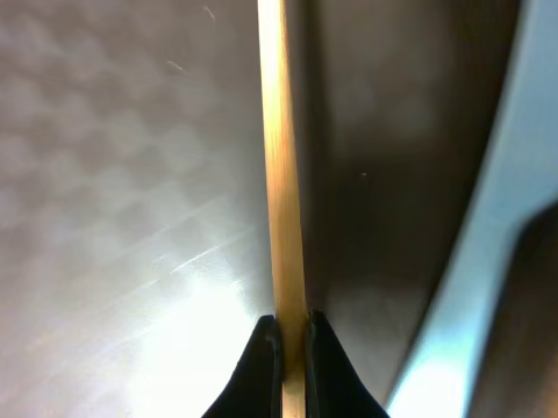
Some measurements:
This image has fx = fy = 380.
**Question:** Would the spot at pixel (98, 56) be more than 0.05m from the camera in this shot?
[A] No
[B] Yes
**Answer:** B

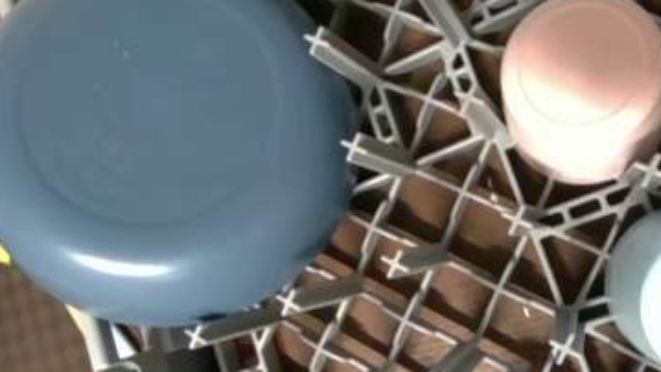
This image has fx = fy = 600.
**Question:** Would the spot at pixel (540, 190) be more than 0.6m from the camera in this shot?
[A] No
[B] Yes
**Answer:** A

